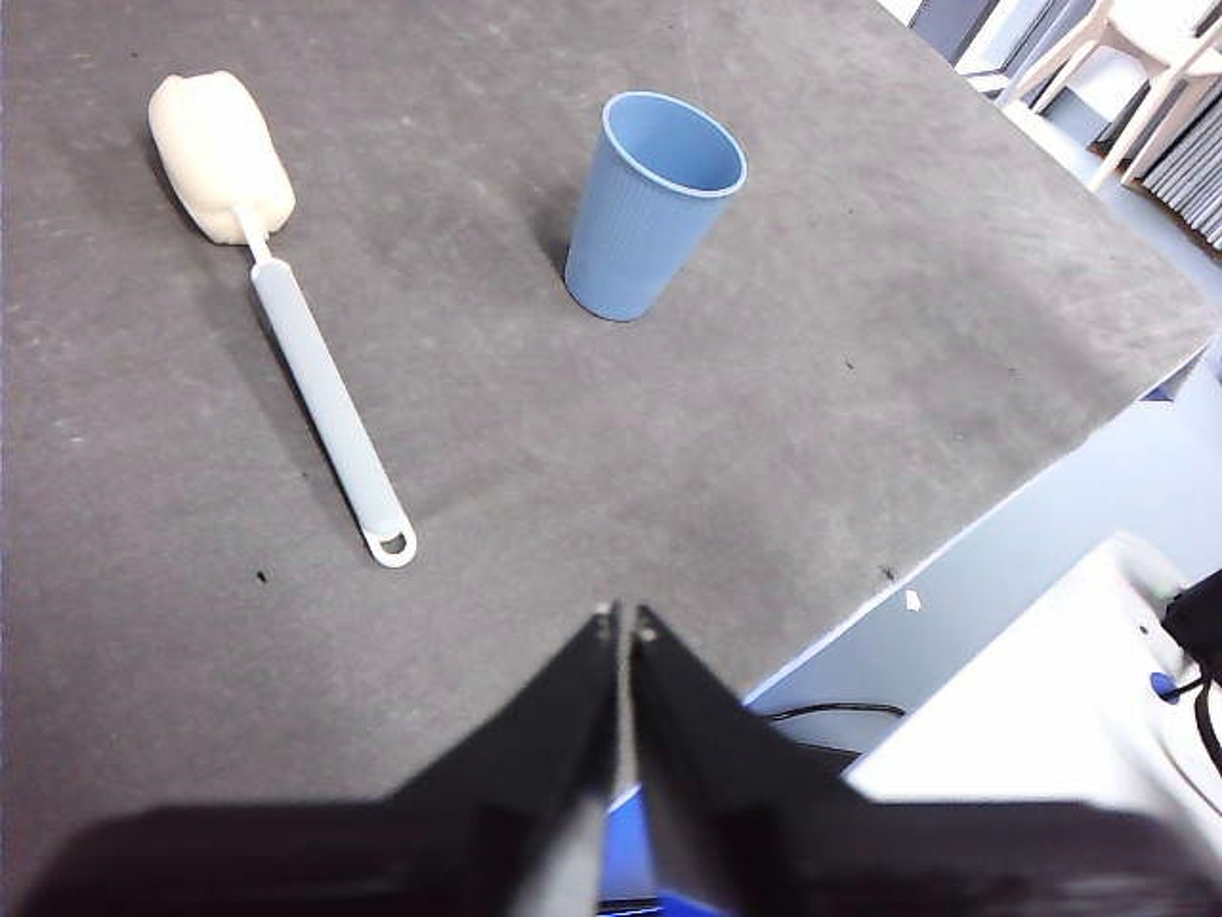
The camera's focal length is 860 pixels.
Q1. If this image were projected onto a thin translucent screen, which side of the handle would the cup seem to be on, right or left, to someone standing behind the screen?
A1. Left

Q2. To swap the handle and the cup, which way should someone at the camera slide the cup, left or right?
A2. Left

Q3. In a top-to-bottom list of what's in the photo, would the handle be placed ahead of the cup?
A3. No

